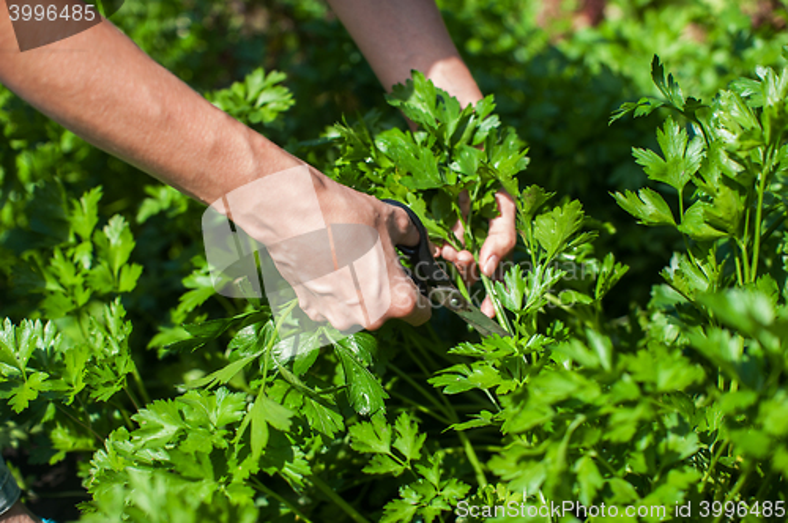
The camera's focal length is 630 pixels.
[request] What is the true 3D distance from the scissors handle near <421, 255> to the green leaf near <360, 383>?
[reply] Best guess: 7.8 centimetres.
[request] Depth reading at the scissors handle near <421, 255>?
[reply] Roughly 34.6 centimetres from the viewpoint.
